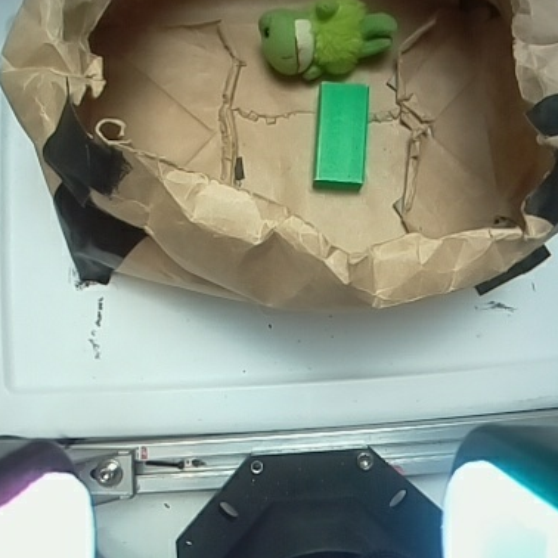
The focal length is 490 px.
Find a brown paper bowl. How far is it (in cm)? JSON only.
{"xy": [245, 241], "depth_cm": 18.6}
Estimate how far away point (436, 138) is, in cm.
28.7
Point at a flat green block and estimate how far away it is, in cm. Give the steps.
Location: (340, 135)
Opposite edges: (338, 189), (344, 83)
Span in the image = √((344 - 338)² + (189 - 83)²) = 106 px
Real span ≈ 6.3 cm
Depth = focal length · real span / span in the image = 490 · 6.3 / 106 = 29.1 cm
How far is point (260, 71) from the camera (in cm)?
29.2
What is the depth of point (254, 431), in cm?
27.6
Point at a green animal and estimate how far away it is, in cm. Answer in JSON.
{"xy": [322, 37], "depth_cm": 26.9}
